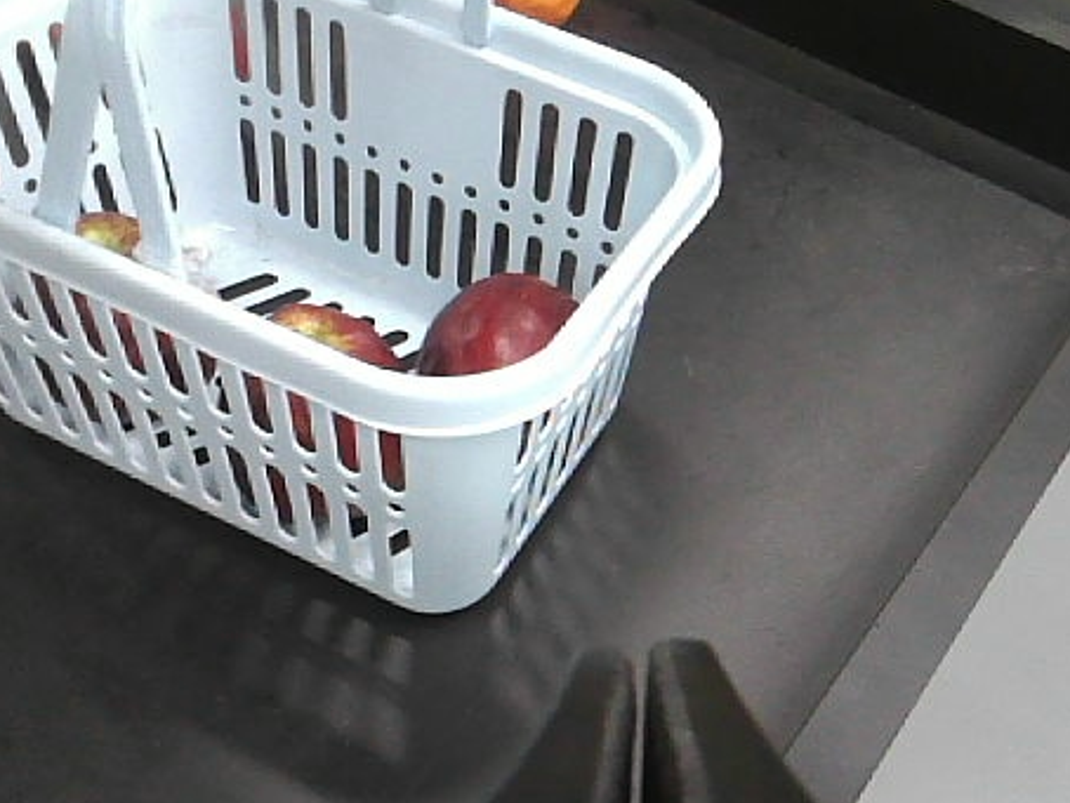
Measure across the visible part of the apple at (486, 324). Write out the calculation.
Physical span: about 6.4 cm
Edge pixels: (422, 346), (572, 296)
Apparent span = sqrt((572 - 422)^2 + (346 - 296)^2) = 158 px
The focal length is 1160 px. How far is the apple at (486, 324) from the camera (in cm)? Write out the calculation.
Depth = focal length * physical span / apparent span = 1160 * 6.4 / 158 = 47.0 cm
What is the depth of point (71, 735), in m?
0.399
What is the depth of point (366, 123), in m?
0.495
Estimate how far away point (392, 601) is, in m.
0.450
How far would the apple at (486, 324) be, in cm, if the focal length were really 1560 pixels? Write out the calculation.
Depth = focal length * physical span / apparent span = 1560 * 6.4 / 158 = 63.2 cm
